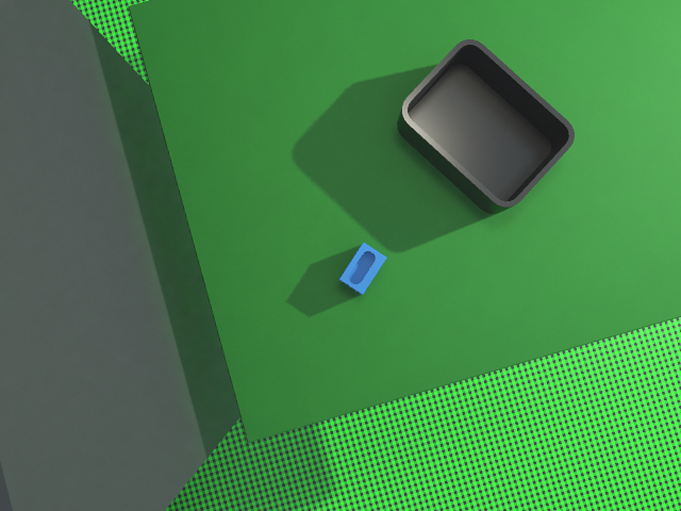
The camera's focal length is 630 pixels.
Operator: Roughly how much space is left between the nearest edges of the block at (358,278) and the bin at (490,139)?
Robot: 14.8 centimeters
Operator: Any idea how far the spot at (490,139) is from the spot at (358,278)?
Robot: 28.1 centimeters
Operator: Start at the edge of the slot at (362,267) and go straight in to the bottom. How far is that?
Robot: 1.3 centimeters
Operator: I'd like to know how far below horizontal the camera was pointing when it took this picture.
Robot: 87 deg
